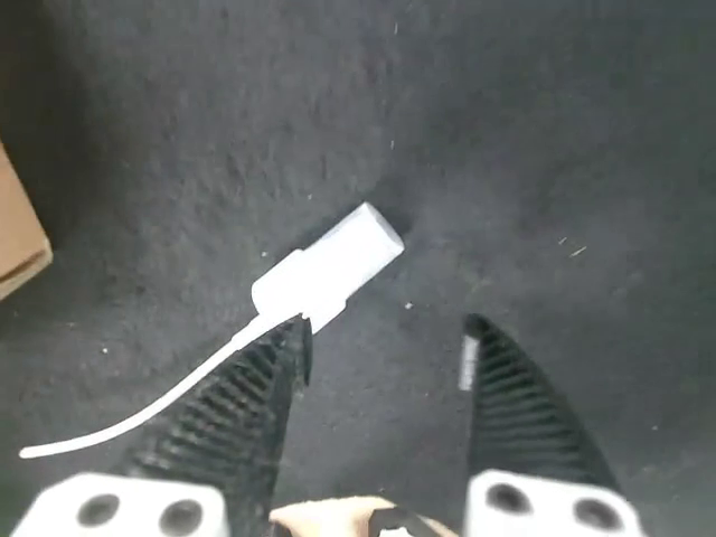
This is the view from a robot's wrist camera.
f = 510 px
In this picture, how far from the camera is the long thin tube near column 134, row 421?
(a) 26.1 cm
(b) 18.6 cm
b
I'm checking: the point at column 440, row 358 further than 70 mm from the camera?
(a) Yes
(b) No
a
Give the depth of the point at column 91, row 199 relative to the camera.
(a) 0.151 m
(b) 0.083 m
a
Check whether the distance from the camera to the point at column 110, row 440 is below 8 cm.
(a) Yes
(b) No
b
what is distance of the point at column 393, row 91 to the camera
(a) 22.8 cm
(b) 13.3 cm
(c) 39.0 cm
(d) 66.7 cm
b
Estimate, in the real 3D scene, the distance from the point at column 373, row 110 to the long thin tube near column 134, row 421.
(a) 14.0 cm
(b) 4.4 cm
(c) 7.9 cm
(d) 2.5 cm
a
